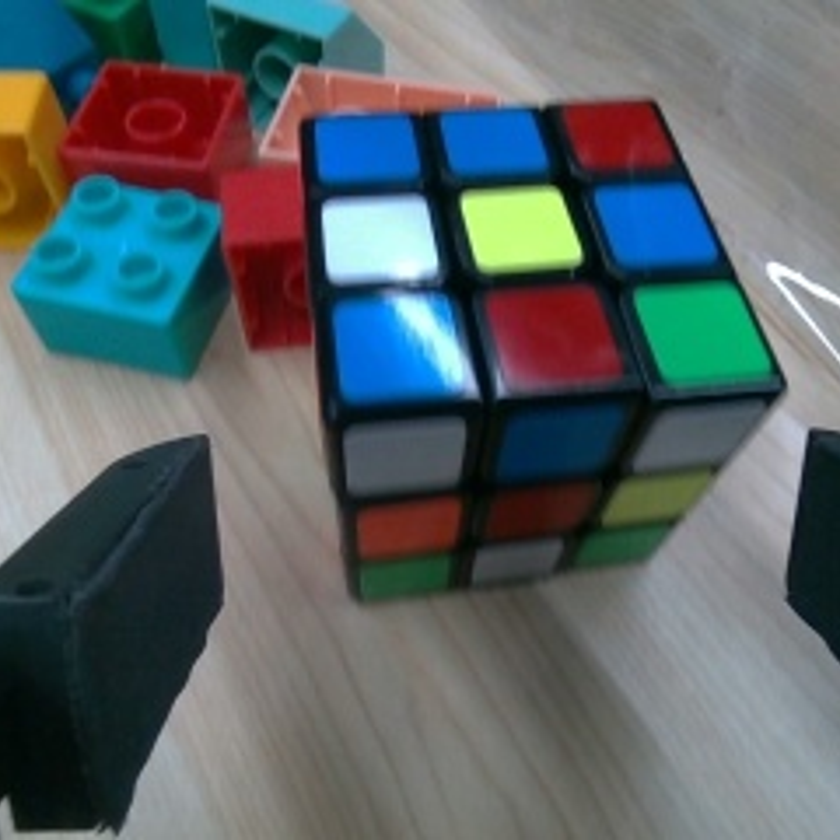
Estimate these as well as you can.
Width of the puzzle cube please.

5.4 centimeters

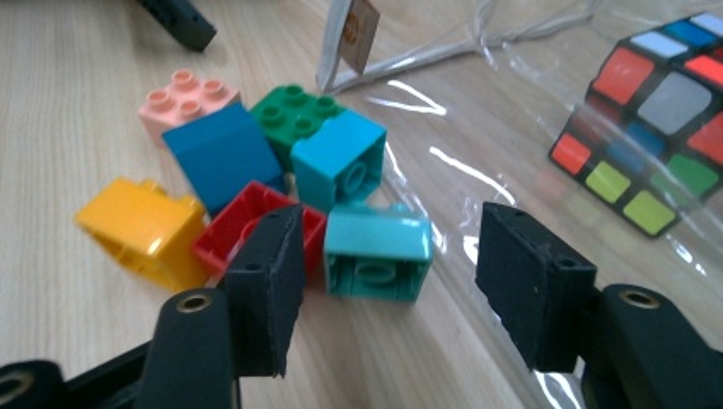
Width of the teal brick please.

3.1 centimeters

